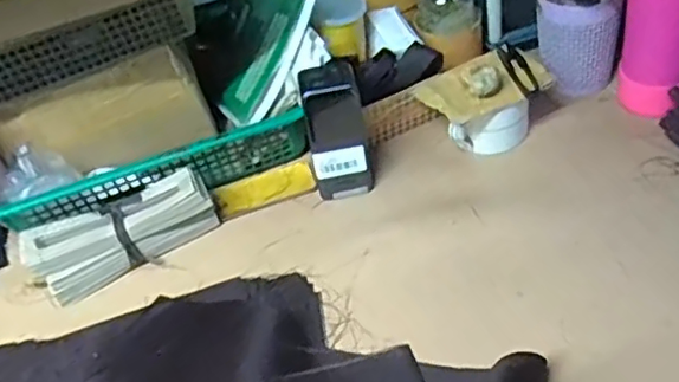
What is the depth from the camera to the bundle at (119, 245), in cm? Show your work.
Opposite edges: (27, 272), (213, 199)
True span parallel to the image plane ≈ 18.9 cm
Span in pixels = sqrt((213 - 27)^2 + (272 - 199)^2) = 200 px
Focal length ≈ 680 px
Depth = focal length * true span / span in pixels = 680 * 18.9 / 200 = 64.3 cm
